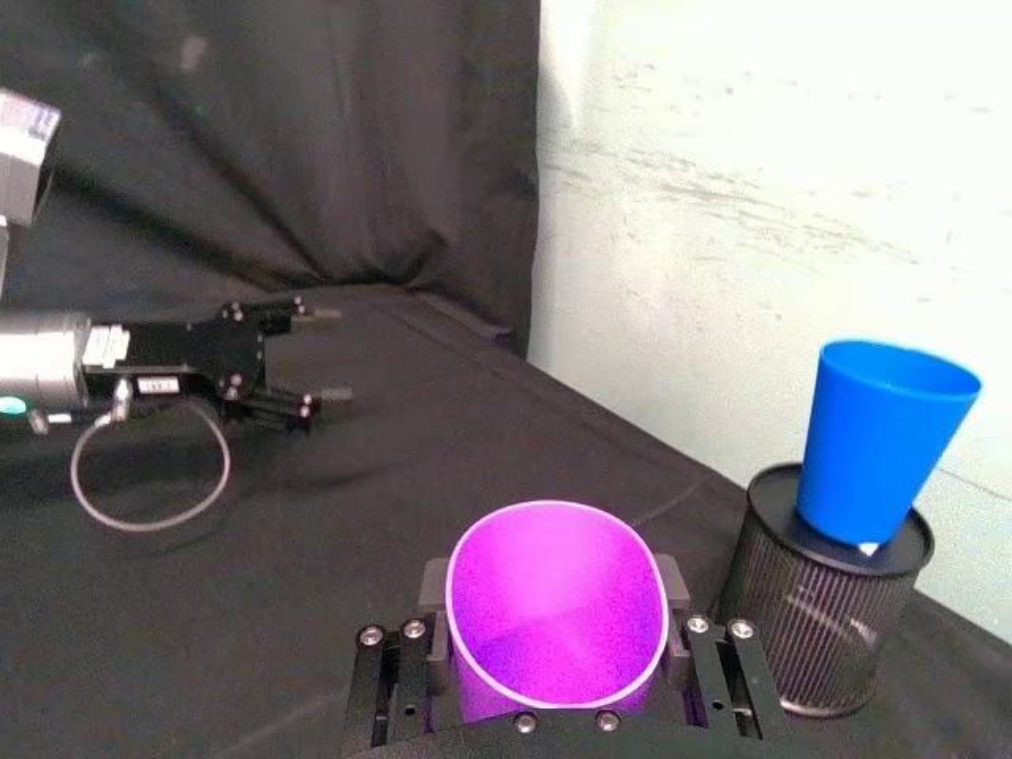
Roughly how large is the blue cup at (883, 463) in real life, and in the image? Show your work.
Actual span ≈ 9.4 cm
Edge pixels: (869, 543), (904, 348)
Span in pixels = √((904 - 869)² + (543 - 348)²) = 198 px
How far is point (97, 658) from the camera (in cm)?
31.8
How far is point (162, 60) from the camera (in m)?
0.642
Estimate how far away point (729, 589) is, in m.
0.332
